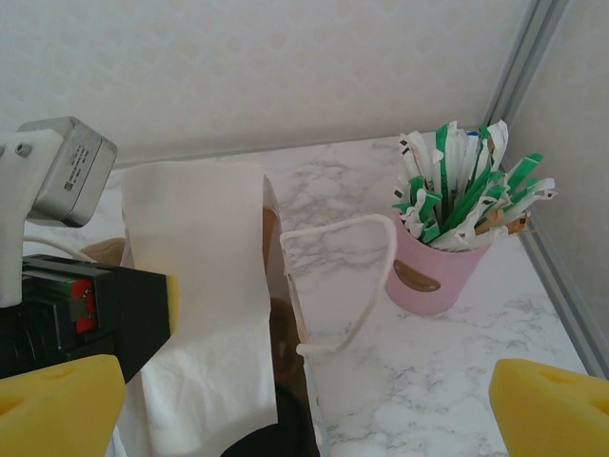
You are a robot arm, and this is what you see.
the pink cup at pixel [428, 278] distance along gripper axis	0.284 meters
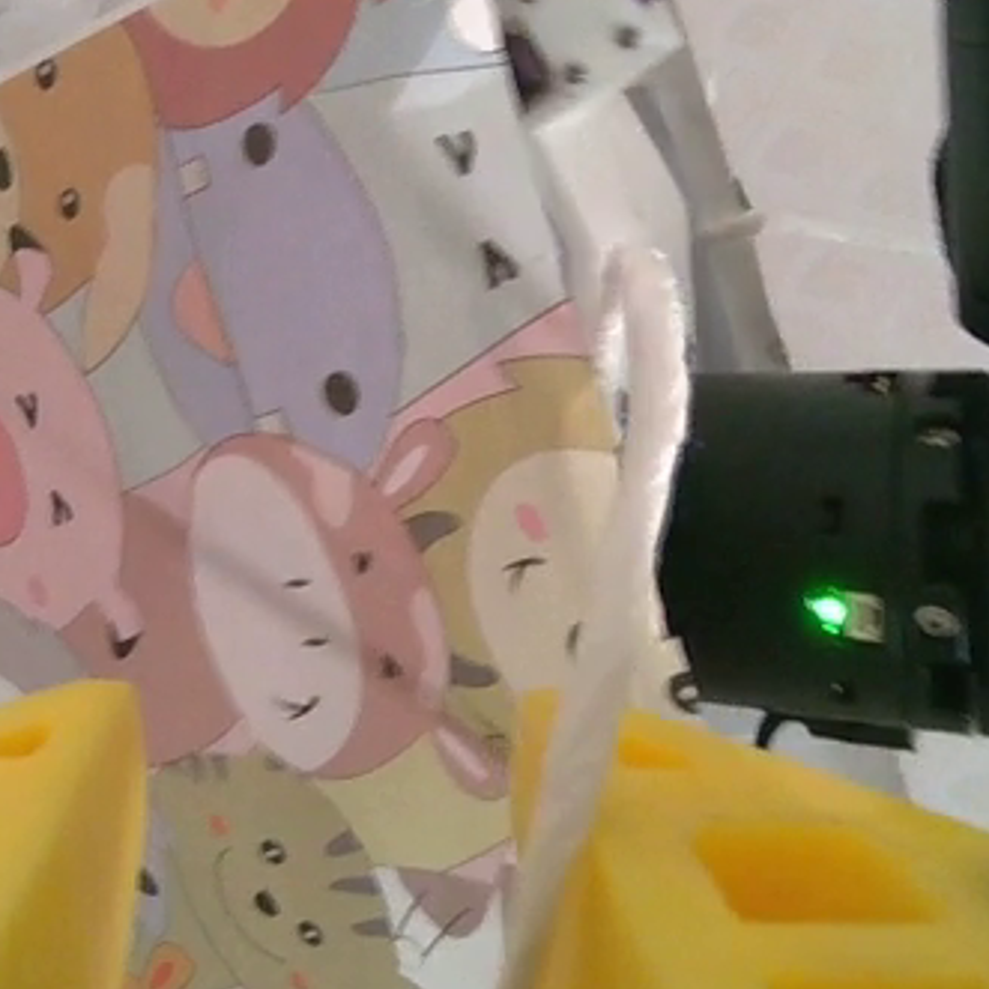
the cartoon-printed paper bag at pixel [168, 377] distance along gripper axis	0.088 meters
